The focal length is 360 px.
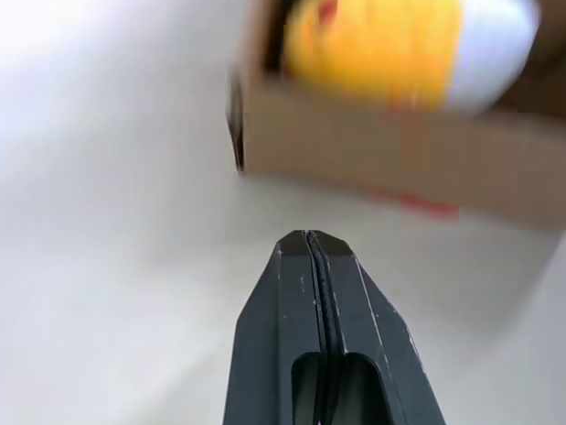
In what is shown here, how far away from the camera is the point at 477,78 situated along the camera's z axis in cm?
12.3

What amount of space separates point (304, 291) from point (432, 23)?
0.098m

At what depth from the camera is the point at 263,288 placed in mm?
70

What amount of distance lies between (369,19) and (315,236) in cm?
7.5

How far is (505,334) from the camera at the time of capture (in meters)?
0.136

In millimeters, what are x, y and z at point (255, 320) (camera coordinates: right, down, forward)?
(-5, 19, 63)

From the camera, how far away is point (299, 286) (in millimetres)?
67

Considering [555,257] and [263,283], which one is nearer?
[263,283]

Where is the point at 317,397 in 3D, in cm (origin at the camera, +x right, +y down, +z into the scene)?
(0.6, 3.1, 6.0)

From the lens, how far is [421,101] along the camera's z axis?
0.389ft

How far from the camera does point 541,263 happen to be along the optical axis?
14.5 cm

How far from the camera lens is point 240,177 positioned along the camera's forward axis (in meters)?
0.152

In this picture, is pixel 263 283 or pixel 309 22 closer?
pixel 263 283

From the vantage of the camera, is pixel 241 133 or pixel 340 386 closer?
pixel 340 386

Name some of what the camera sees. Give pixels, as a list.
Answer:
- box (384, 179)

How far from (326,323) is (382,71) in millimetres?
89

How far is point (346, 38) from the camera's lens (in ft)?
0.377

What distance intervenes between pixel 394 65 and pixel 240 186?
74 millimetres
